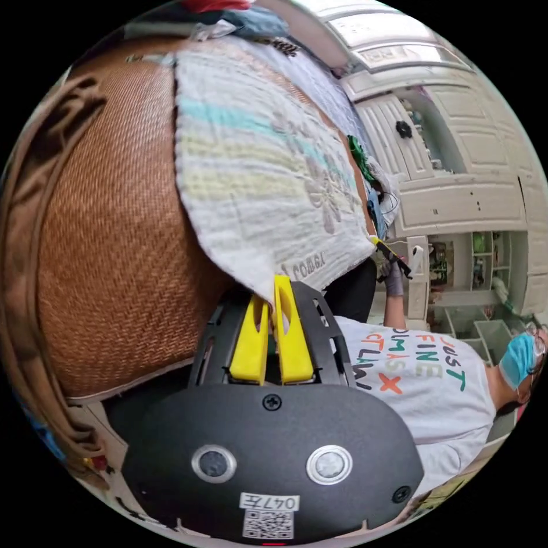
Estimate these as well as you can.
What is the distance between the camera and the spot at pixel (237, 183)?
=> The spot at pixel (237, 183) sits about 23.6 cm away.
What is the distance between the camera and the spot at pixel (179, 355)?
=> The spot at pixel (179, 355) sits about 18.7 cm away.
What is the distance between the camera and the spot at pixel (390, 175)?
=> The spot at pixel (390, 175) sits about 160.0 cm away.
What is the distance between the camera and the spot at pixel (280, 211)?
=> The spot at pixel (280, 211) sits about 30.7 cm away.
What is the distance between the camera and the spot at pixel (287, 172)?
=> The spot at pixel (287, 172) sits about 33.9 cm away.
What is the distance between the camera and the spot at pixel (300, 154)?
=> The spot at pixel (300, 154) sits about 39.1 cm away.
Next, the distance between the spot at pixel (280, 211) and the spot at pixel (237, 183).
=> Around 10.3 cm.
